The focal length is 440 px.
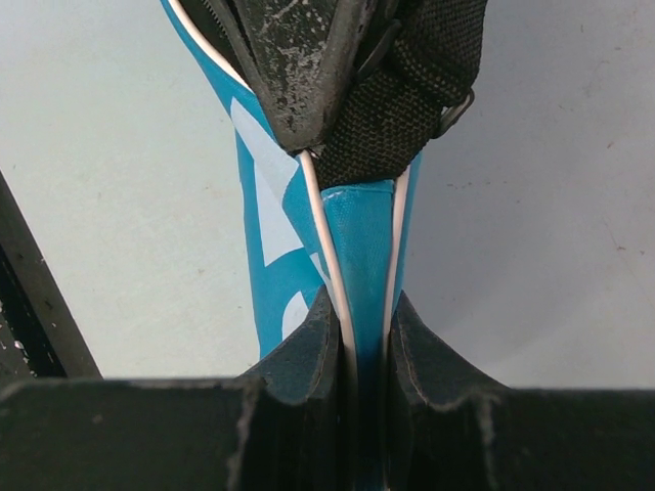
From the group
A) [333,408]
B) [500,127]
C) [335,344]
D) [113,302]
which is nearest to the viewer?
[333,408]

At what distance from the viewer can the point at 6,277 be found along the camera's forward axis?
1.054ft

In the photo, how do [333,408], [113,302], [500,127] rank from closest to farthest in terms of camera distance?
[333,408], [113,302], [500,127]

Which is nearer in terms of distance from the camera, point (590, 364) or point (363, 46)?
point (363, 46)

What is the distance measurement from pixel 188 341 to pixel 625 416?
1.030 ft

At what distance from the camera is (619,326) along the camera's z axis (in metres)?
0.34

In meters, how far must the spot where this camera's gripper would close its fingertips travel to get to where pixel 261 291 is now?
0.06

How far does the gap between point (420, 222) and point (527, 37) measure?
187mm

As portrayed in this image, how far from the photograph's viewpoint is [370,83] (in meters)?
0.09

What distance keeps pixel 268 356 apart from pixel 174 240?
0.825 ft

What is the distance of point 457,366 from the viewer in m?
0.08

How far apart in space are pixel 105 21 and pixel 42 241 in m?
0.16

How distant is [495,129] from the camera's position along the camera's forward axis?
346 millimetres

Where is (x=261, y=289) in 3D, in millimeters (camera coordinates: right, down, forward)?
(-28, 19, 197)

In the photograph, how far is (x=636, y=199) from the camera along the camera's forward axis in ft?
1.14

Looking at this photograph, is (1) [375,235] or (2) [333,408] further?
(1) [375,235]

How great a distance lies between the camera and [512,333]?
0.33 metres

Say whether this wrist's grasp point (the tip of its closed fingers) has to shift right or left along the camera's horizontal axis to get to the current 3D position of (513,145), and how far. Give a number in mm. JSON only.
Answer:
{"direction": "right", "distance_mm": 138}

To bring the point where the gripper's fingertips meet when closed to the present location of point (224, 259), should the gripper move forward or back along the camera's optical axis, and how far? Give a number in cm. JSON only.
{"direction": "forward", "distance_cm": 17.4}

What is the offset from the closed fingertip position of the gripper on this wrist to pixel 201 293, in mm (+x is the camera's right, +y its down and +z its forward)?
(-101, 17, 171)

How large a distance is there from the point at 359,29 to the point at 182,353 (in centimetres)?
28.1

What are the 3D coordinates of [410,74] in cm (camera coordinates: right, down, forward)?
(1.8, -3.6, 9.2)

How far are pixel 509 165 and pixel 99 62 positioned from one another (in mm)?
316

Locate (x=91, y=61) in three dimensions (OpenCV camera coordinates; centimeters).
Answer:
(-16.7, -13.1, 33.0)

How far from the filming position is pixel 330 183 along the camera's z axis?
0.325ft

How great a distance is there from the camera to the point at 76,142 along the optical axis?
32.4cm
